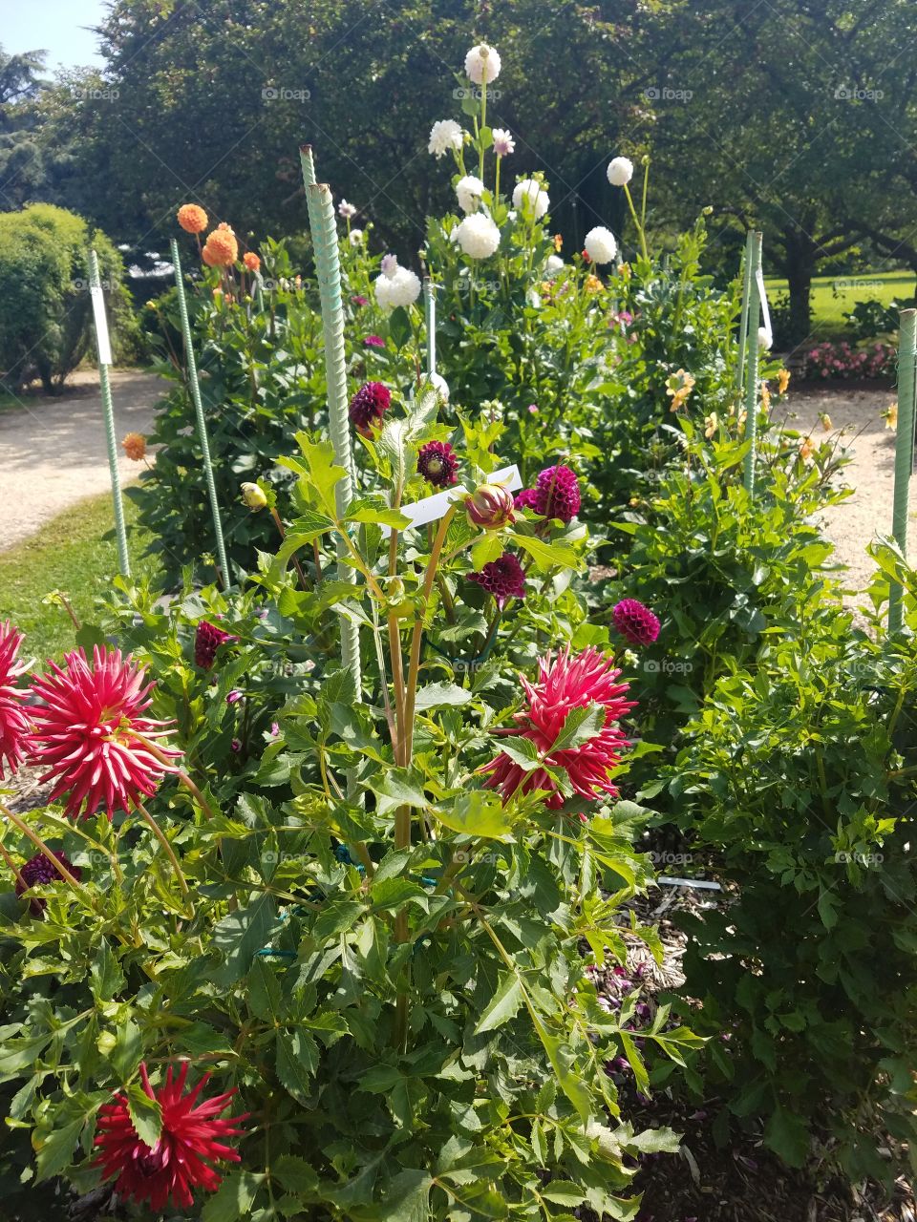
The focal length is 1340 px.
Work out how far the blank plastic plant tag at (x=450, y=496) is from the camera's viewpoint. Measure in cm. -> Around 131.7 centimetres.
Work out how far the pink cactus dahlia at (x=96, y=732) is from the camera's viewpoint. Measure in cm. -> Around 126.9 centimetres.
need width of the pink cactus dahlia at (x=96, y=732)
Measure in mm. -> Around 164 millimetres.
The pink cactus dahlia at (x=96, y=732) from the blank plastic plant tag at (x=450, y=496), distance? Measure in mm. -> Around 406 millimetres.
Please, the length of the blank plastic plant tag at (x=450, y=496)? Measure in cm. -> Around 15.3 centimetres.
